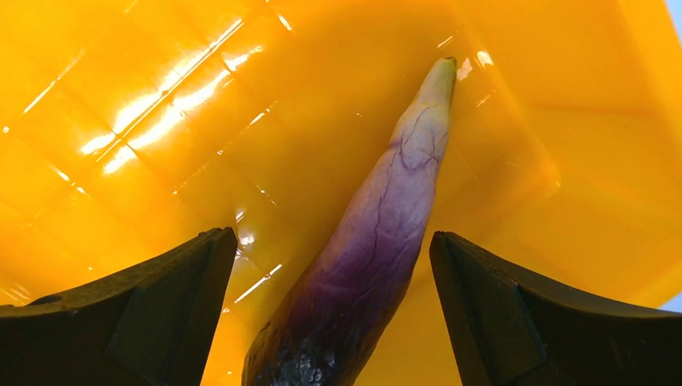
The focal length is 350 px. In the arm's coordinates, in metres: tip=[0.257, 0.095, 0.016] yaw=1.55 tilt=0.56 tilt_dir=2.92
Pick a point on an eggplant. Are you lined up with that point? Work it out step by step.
Eggplant: pixel (311, 350)
Where the gripper would land: (331, 235)
Error right in the image ≈ -0.011 m
Error up in the image ≈ -0.028 m
Image right, in the arm's axes = (cos(yaw), sin(yaw)) = (cos(1.55), sin(1.55)) = (0.021, 1.000)
Image up, in the arm's axes = (-sin(yaw), cos(yaw)) = (-1.000, 0.021)
Move = error right × image right + error up × image up = -0.011 × (0.021, 1.000) + (-0.028) × (-1.000, 0.021) = (0.028, -0.012) m
Goal = tip + move = (0.257, 0.095) + (0.028, -0.012) = (0.285, 0.083) m
Distance to move = √(0.028² + (-0.012)²) = 0.030 m
Lined up (within 0.02 m)? 0.030 ≥ 0.02, so no
